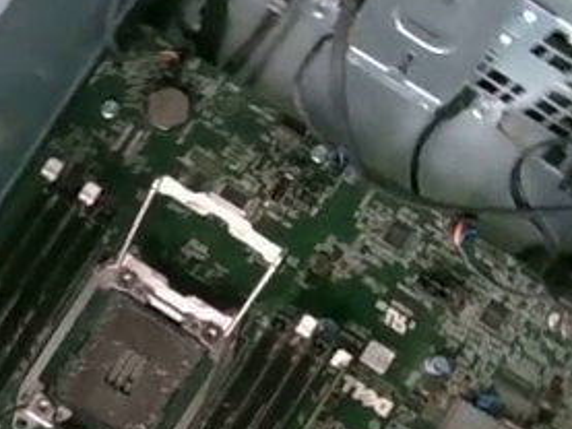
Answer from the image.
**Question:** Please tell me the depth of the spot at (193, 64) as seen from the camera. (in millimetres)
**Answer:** The camera is 398 millimetres from the spot at (193, 64).

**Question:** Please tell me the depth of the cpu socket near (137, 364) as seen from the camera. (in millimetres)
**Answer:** The camera is 370 millimetres from the cpu socket near (137, 364).

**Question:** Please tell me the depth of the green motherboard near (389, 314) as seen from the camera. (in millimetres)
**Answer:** The camera is 391 millimetres from the green motherboard near (389, 314).

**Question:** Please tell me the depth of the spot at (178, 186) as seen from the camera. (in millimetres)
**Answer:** The camera is 337 millimetres from the spot at (178, 186).

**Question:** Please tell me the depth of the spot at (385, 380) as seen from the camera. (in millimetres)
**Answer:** The camera is 386 millimetres from the spot at (385, 380).

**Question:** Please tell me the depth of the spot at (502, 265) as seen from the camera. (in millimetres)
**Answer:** The camera is 402 millimetres from the spot at (502, 265).

